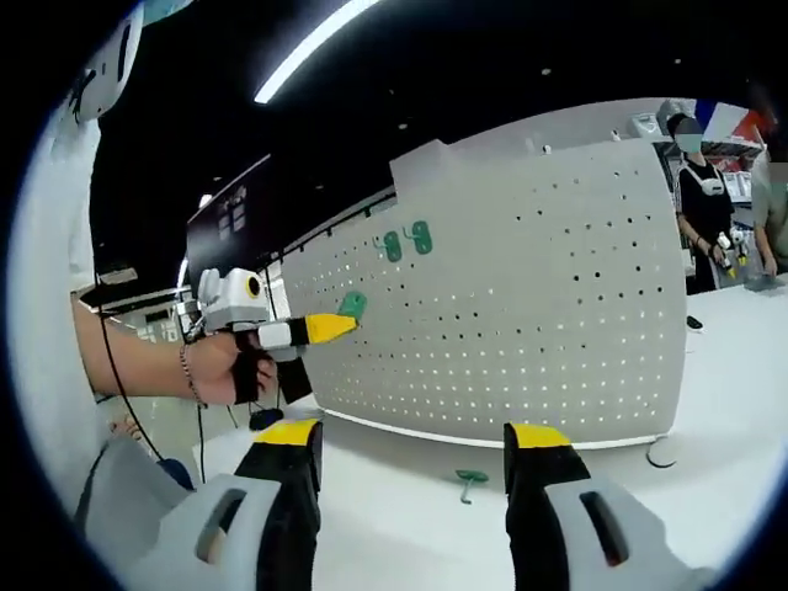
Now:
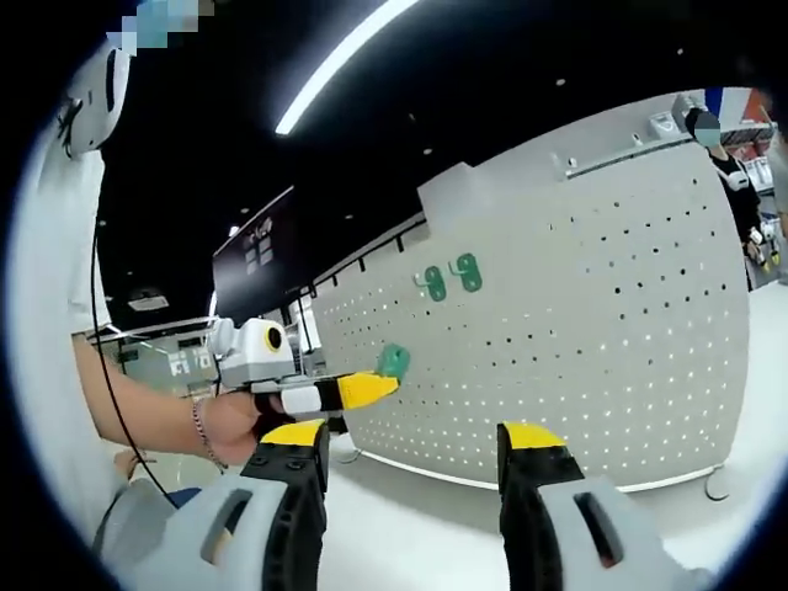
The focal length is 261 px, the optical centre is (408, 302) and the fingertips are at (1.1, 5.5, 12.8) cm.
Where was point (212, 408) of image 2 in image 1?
[197, 350]
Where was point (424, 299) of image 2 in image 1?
[381, 260]
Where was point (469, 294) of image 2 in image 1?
[421, 256]
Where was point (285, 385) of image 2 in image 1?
[261, 324]
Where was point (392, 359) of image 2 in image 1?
[352, 302]
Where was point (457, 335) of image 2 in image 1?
[408, 292]
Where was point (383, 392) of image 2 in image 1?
[343, 329]
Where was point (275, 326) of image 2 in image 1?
[254, 276]
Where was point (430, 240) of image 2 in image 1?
[390, 208]
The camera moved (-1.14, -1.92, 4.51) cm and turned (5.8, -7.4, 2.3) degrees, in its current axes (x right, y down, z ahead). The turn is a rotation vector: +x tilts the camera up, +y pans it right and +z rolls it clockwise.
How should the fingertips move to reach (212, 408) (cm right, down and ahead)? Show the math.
Match in image 1: (197, 350)
Lens distortion: too large to triangulate
Depth: about 18.5 cm
Right of the camera: about -19.1 cm
Down from the camera: about 10.3 cm
From the fingertips = (right, down, depth) - fingertips = (-19.1, 10.3, 18.5) - (1.1, 5.5, 12.8) = (-20.2, 4.8, 5.7) cm
Between the fingers? no
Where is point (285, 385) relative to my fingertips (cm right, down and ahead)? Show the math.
Match in image 1: (261, 324)
Lens distortion: too large to triangulate
Depth: about 19.4 cm
Right of the camera: about -10.4 cm
Down from the camera: about 7.0 cm
From the fingertips = (right, down, depth) - fingertips = (-10.4, 7.0, 19.4) - (1.1, 5.5, 12.8) = (-11.5, 1.5, 6.6) cm
Between the fingers? no
